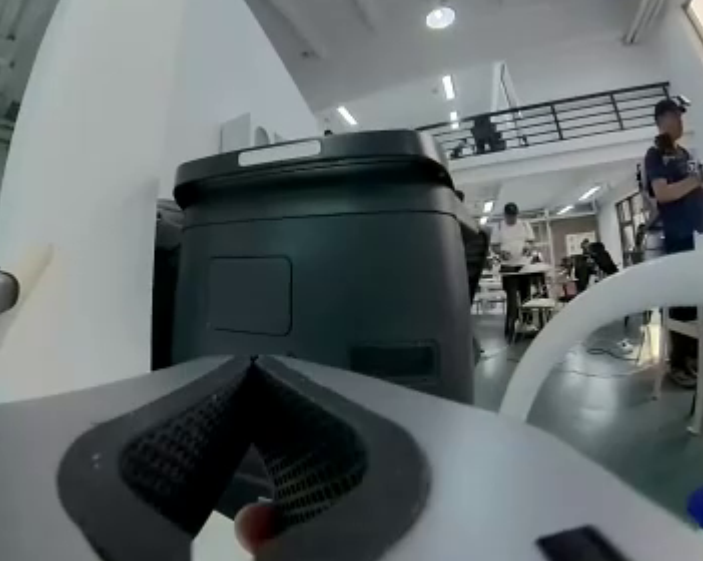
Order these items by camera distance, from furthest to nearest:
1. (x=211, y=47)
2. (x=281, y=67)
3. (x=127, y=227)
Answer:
(x=281, y=67) → (x=211, y=47) → (x=127, y=227)

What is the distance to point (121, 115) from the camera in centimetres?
35.5

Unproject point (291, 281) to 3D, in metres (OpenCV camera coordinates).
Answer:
(-0.093, 0.003, 0.476)

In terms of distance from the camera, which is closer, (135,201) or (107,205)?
(107,205)

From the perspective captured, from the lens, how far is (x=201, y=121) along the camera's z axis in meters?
1.63

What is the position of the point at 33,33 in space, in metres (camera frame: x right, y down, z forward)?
(-2.010, -1.585, 0.812)

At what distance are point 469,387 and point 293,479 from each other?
49.1 centimetres

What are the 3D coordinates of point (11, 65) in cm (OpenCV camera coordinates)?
(-252.5, -157.4, 94.9)

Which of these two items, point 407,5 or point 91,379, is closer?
point 91,379

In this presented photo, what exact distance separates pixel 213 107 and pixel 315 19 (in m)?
4.65

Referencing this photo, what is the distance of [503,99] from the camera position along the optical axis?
5.38 metres

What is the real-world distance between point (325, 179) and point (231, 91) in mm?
2124

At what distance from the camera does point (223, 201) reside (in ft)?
1.61

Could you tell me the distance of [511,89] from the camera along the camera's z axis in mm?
4983

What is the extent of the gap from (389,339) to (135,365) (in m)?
0.41

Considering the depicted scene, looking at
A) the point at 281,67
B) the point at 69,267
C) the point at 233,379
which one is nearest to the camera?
the point at 233,379

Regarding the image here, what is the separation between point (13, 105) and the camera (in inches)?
53.30

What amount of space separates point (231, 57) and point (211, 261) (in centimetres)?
237.5

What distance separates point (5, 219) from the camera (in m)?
0.26

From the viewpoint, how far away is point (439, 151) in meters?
0.46

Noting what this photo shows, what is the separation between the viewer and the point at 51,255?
279 mm

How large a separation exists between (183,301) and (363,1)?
617.3cm

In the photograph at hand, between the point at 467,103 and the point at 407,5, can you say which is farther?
the point at 467,103
